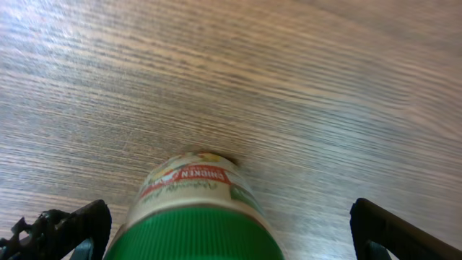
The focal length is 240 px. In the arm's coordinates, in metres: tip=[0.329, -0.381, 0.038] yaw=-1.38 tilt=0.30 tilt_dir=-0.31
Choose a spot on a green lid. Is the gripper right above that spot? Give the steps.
Green lid: pixel (201, 233)
Going straight down, the gripper lands at: (229, 213)
Gap right in the picture ≈ -0.012 m
Gap up in the picture ≈ 0.007 m (measured parallel to the ground, though from here the point appears below the landing spot)
Picture right, in the arm's axes = (cos(yaw), sin(yaw)) = (cos(-1.38), sin(-1.38)) = (0.190, -0.982)
Picture up, in the arm's axes = (-sin(yaw), cos(yaw)) = (0.982, 0.190)
Move = gap right × picture right + gap up × picture up = -0.012 × (0.190, -0.982) + 0.007 × (0.982, 0.190) = (0.005, 0.013) m
New position = tip + move = (0.329, -0.381) + (0.005, 0.013) = (0.334, -0.368) m
Length of the move = √(0.005² + 0.013²) = 0.014 m
Lined up (within 0.02 m)? 0.014 < 0.02, so yes
